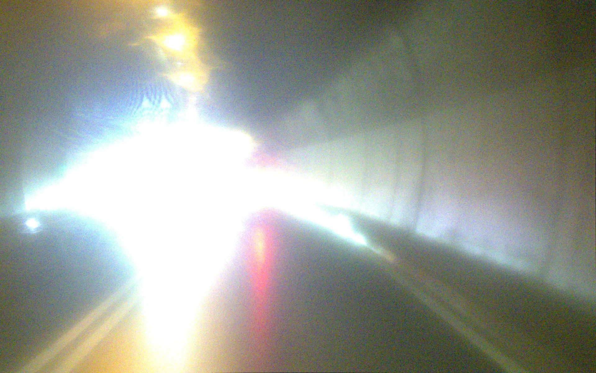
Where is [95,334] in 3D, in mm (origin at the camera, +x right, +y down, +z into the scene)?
(-1773, 1334, 9412)

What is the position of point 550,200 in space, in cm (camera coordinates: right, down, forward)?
(320, 22, 1337)

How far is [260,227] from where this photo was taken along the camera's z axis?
99.3 ft

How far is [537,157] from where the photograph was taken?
14.1 m

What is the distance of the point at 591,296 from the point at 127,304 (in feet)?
16.0

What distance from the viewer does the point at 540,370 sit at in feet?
26.3

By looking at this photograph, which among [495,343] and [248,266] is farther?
[248,266]

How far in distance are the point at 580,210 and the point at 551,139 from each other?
1.88 m

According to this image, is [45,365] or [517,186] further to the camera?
[517,186]

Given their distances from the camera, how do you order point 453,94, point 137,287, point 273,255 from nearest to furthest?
point 137,287 → point 453,94 → point 273,255

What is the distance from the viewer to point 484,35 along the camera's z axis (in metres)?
16.5

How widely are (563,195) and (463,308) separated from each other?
231 cm

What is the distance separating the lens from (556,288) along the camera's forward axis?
489 inches

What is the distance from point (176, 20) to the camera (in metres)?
23.6

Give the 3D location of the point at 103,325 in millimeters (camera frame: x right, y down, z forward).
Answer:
(-1752, 1289, 9671)

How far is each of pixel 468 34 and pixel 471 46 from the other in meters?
0.35

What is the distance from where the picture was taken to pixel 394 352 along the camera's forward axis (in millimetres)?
9021

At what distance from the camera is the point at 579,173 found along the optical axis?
12493 millimetres

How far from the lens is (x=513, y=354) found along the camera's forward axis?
8.66 m

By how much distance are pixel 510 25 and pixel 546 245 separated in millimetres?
3435

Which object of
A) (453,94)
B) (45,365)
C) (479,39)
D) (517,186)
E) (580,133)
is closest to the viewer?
(45,365)

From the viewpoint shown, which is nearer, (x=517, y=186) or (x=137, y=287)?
(x=137, y=287)

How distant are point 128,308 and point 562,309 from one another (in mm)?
4595
